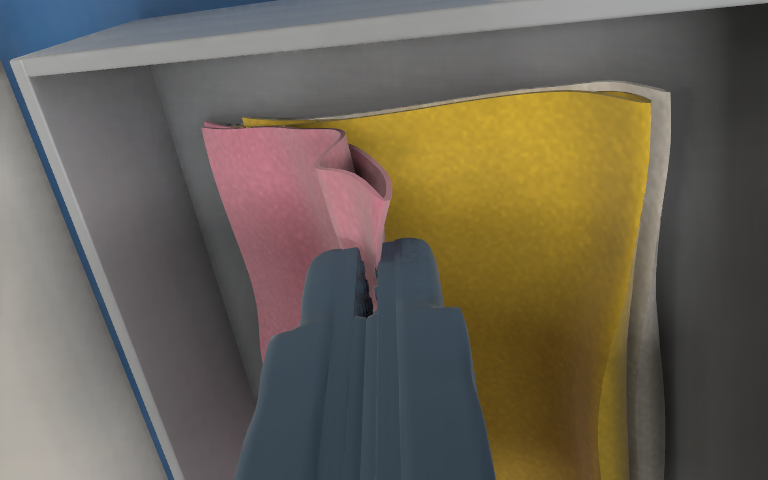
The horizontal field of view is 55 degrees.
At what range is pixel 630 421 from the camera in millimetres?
206

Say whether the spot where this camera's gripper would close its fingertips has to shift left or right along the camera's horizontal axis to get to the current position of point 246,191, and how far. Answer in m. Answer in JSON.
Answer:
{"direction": "left", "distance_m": 0.042}

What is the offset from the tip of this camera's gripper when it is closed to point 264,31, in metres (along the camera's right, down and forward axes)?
(-0.025, -0.058, 0.005)

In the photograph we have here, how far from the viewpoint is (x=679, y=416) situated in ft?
0.69

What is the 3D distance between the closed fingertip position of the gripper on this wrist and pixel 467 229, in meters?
0.06

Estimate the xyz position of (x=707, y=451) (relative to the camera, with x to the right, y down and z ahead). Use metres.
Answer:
(0.094, 0.062, 0.213)

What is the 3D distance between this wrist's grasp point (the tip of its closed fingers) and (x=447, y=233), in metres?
0.06

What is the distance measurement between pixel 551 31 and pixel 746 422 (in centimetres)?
12.1

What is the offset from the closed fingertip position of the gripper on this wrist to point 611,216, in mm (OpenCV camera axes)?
(56, -19, 25)

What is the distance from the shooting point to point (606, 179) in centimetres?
17.6

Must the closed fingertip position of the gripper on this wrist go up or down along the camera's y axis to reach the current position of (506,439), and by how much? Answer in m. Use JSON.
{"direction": "down", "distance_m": 0.052}

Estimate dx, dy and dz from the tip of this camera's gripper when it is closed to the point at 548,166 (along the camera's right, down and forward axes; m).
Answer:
(0.043, -0.032, 0.033)

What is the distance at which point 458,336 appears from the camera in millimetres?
111

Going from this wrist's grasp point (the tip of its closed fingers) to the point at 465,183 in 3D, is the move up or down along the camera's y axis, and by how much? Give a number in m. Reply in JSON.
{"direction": "up", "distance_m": 0.028}

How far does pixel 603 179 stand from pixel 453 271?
0.184 ft

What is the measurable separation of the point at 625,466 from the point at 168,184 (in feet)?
0.54

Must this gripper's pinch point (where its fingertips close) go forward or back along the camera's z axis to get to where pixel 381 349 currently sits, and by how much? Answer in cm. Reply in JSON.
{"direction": "back", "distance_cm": 4.1}

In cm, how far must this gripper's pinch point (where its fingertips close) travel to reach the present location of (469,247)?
6.3

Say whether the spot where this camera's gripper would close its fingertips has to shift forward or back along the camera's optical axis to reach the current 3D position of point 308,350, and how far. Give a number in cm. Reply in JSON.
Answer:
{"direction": "back", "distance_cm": 3.9}

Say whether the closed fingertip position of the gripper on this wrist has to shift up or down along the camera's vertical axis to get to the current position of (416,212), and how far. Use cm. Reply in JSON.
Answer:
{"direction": "up", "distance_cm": 2.1}
